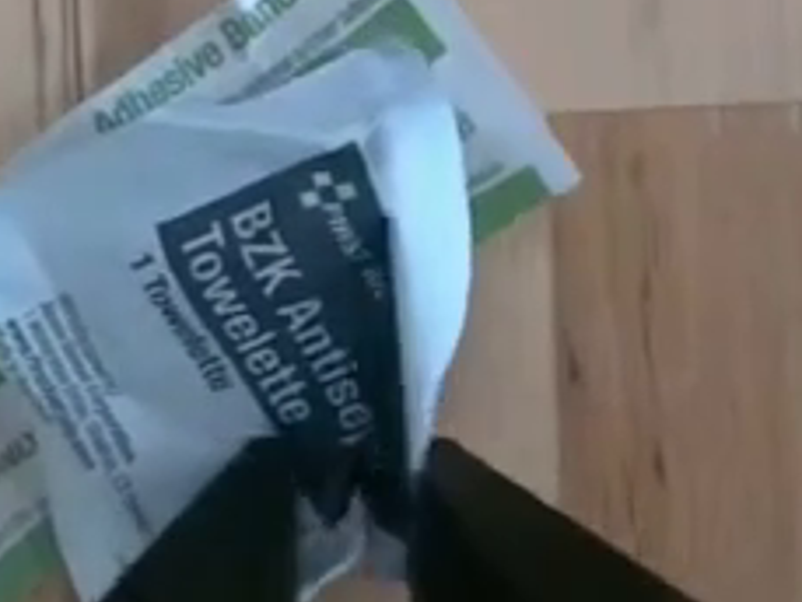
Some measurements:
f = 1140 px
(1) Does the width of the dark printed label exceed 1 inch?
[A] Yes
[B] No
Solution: [B]
